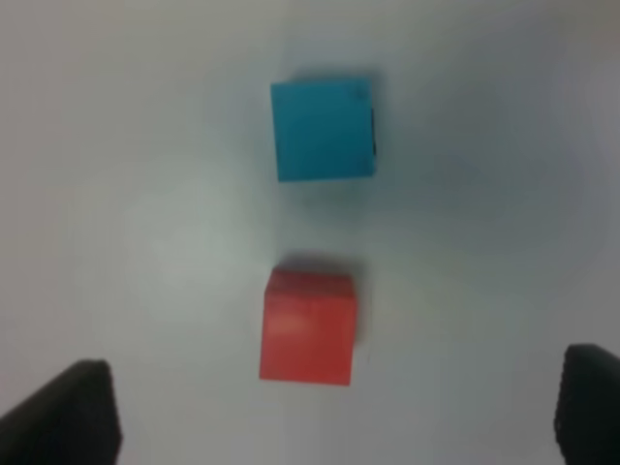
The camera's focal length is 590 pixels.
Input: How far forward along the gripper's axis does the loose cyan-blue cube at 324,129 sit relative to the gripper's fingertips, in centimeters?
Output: 13.8 cm
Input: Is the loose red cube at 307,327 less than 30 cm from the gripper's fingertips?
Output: yep
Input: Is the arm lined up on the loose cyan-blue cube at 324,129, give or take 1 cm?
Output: nope
